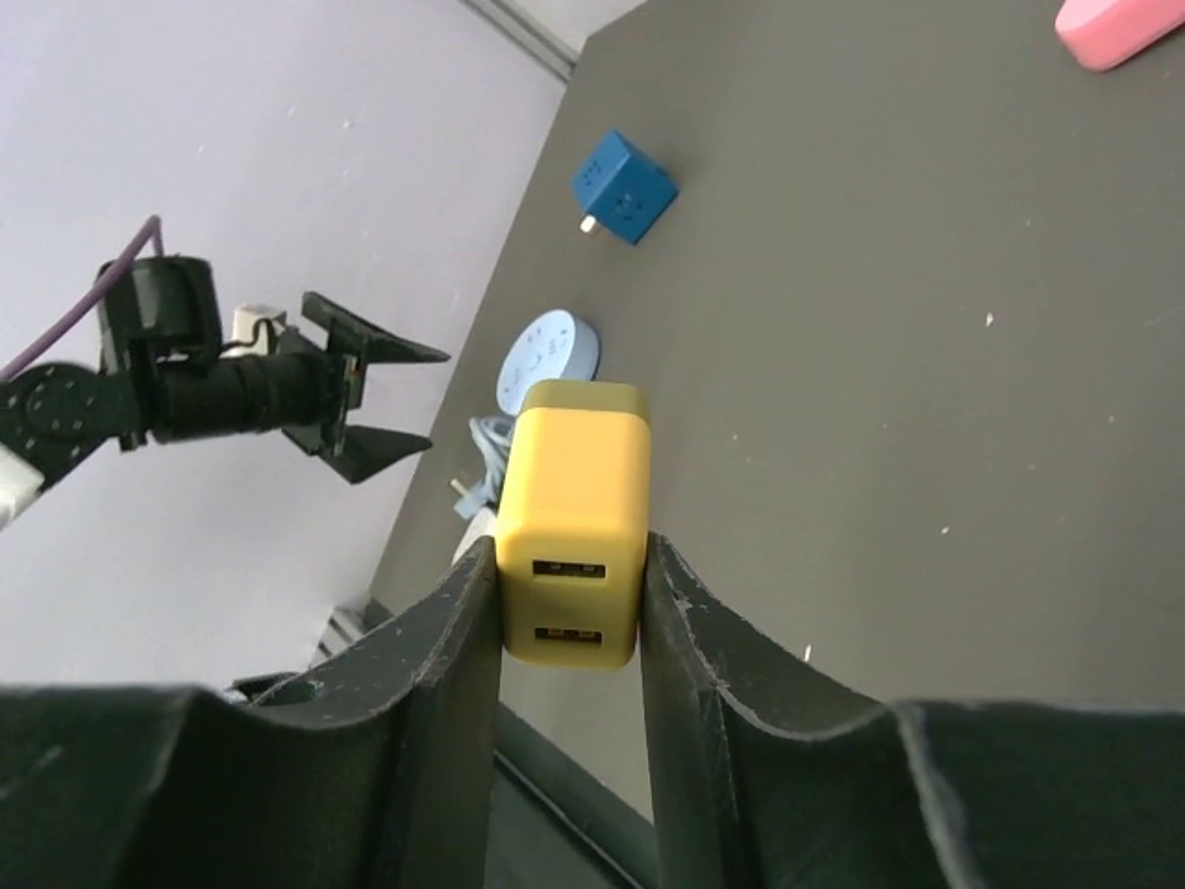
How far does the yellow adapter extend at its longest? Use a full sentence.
End to end, the yellow adapter spans about 5.6 cm.

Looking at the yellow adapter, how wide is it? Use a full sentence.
The span of the yellow adapter from edge to edge is 2.6 cm.

